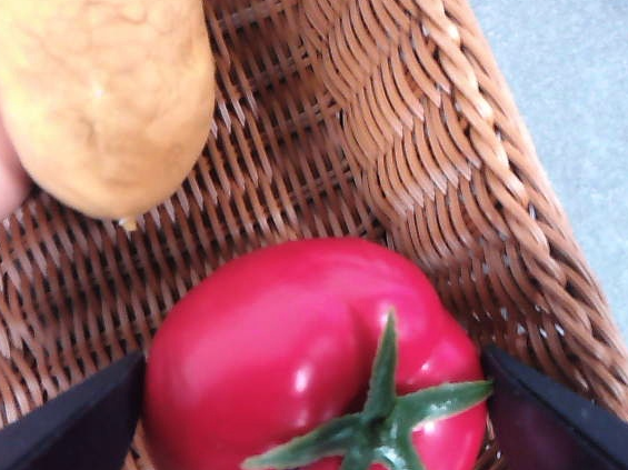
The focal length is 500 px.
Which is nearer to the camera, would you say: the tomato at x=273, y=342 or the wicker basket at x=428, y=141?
That would be the tomato.

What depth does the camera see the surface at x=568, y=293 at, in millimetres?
Maybe 119 mm.

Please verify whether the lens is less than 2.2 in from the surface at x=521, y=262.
No.

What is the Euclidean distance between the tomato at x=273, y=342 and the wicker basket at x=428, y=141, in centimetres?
Roughly 7.4 cm in a straight line.

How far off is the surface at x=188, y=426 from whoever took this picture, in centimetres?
It's roughly 10.4 cm from the lens.

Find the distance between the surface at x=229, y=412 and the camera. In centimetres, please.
I'd say 10.1 cm.

